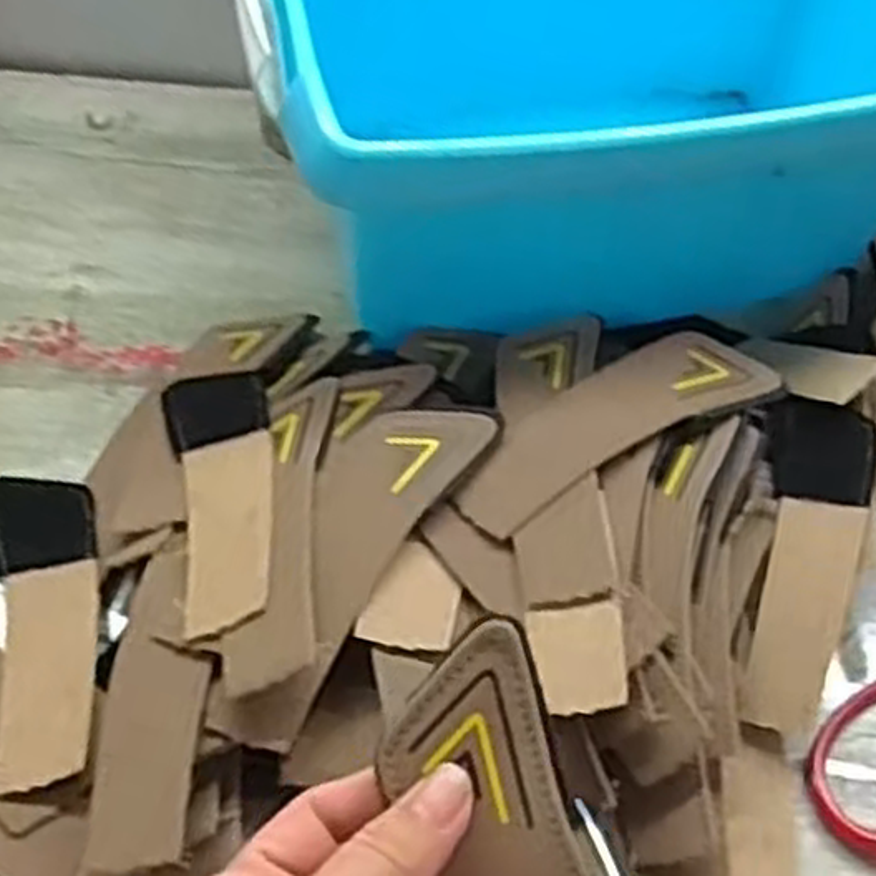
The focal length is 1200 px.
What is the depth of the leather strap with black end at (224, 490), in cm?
49.6
